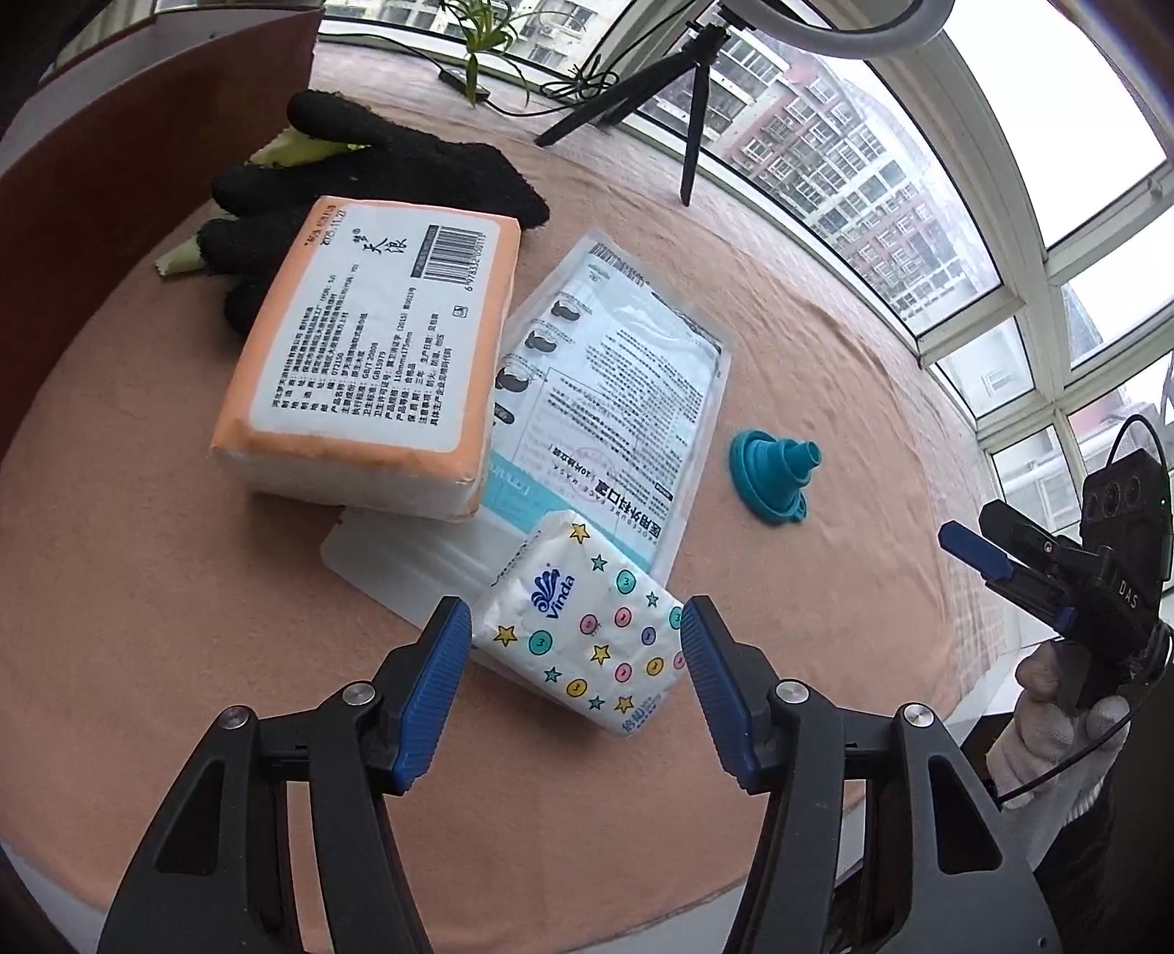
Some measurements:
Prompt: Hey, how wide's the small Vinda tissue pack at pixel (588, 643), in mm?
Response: Around 53 mm, I'd say.

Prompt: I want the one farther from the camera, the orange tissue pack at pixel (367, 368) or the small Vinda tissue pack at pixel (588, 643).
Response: It would be the small Vinda tissue pack.

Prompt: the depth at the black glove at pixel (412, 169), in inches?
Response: Roughly 6.9 in.

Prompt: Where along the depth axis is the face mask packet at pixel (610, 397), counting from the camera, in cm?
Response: It's roughly 20.1 cm from the lens.

